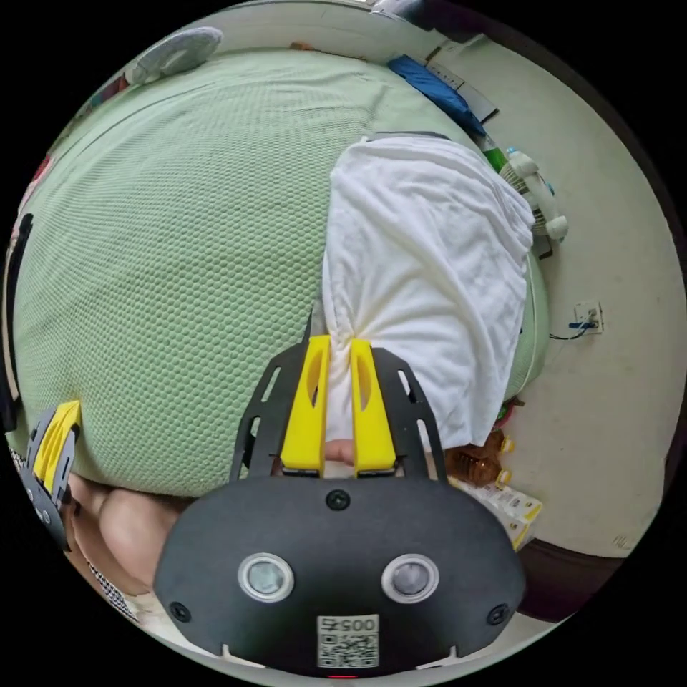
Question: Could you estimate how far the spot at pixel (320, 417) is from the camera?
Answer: ~7.2cm

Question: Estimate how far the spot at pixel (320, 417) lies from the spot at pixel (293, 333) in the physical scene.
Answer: ~9.4cm

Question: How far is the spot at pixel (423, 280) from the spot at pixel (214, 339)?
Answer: ~17.1cm

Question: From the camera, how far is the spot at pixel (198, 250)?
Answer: ~12.7cm

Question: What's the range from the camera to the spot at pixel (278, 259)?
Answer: ~14.9cm

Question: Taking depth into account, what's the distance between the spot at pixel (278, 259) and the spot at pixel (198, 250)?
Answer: ~7.0cm

